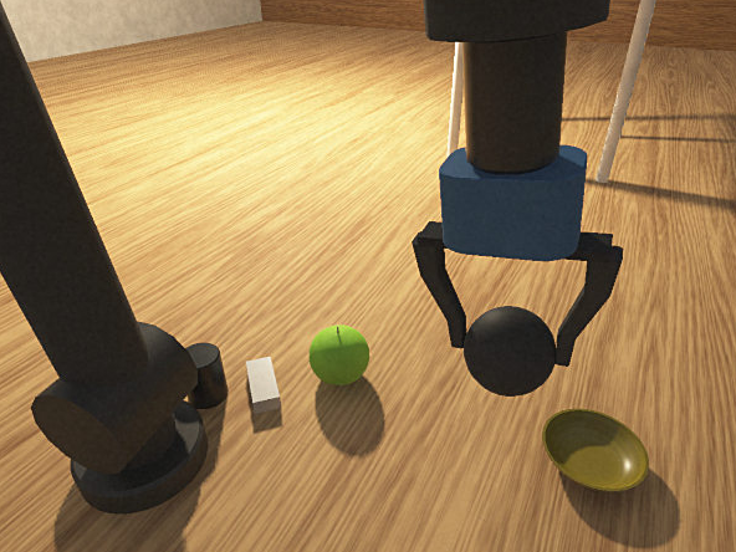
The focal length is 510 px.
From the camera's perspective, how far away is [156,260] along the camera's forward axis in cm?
92.2

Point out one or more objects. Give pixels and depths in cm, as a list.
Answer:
- block (262, 384): 62.9 cm
- cylinder (208, 377): 59.7 cm
- ball (510, 351): 29.3 cm
- bowl (594, 450): 55.8 cm

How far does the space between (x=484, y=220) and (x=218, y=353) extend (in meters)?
0.44

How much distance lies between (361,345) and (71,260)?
1.092 feet

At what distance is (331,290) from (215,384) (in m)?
0.28

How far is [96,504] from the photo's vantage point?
0.50 meters

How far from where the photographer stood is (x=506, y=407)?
619 millimetres

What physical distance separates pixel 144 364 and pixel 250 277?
0.40m

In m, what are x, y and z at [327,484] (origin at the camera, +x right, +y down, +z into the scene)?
(-0.042, 0.219, 0.532)

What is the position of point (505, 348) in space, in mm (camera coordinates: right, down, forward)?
(80, 42, 294)

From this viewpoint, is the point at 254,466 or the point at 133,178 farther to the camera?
the point at 133,178

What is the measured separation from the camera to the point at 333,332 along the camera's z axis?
631 mm

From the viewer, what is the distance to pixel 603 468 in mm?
539

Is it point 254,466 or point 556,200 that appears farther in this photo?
point 254,466

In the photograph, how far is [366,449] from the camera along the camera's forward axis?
0.57 meters

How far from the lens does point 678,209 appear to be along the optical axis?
108.6 centimetres

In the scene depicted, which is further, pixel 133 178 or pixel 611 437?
pixel 133 178

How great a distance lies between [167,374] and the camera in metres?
0.50
